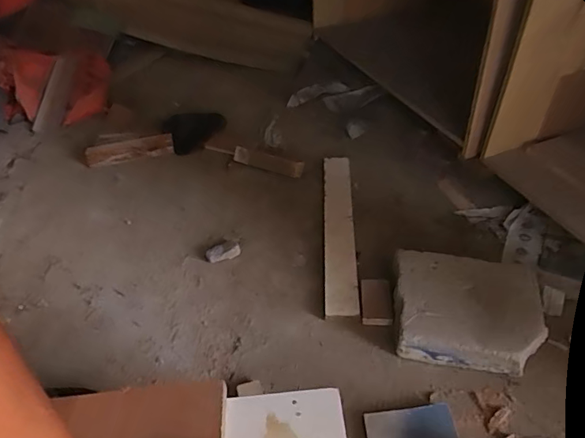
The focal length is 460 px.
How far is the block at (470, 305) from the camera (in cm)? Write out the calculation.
Endpoints: (395, 313), (544, 313)
Real size ~ 26.9 cm
Size in pixels = 544 - 395 = 149 px
Depth = focal length * real size / size in pixels = 460 * 26.9 / 149 = 83.0 cm
